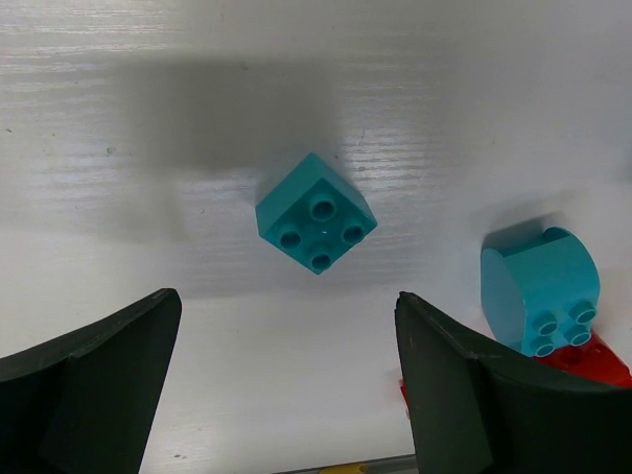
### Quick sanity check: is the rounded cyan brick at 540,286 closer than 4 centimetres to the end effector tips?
No.

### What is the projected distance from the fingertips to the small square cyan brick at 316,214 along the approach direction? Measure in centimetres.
1.7 centimetres.

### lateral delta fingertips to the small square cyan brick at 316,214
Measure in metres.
Right 0.012 metres.

